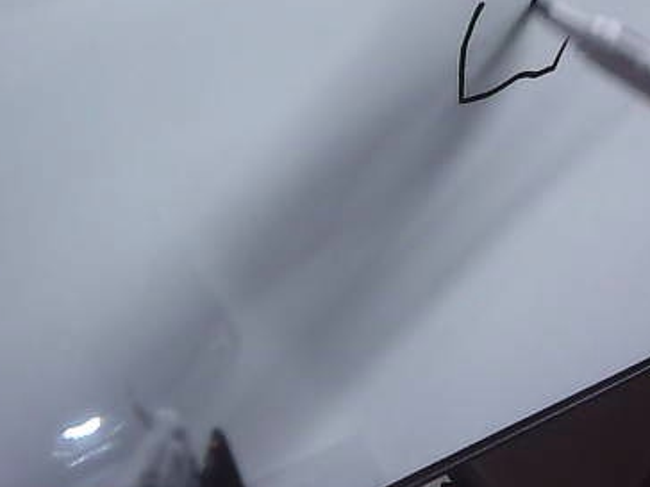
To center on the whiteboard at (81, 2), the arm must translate left.
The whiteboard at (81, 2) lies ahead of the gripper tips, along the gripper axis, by 14.4 centimeters.
